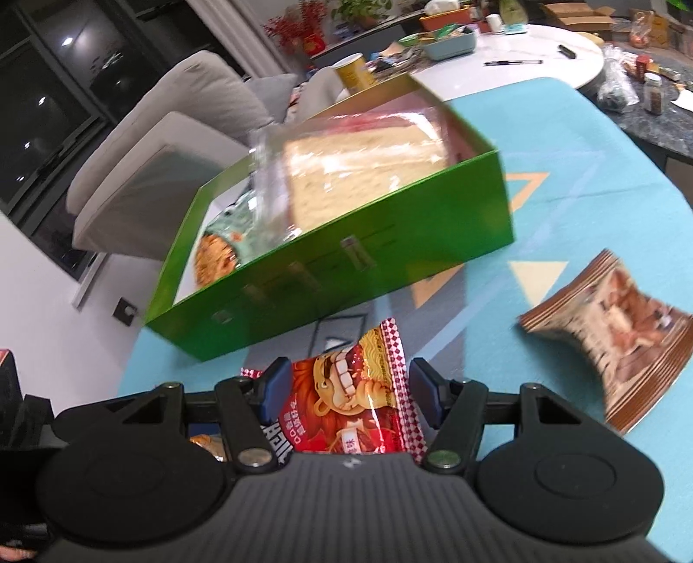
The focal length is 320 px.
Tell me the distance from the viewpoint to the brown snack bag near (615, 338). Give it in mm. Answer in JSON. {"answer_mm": 107}
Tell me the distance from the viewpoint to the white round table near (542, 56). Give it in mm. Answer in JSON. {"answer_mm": 494}
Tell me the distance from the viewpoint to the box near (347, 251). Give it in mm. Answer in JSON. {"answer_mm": 182}
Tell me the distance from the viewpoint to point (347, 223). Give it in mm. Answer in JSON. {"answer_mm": 166}
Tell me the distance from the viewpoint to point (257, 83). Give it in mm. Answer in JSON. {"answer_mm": 653}
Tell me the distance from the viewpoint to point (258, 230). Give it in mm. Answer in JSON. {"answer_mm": 197}
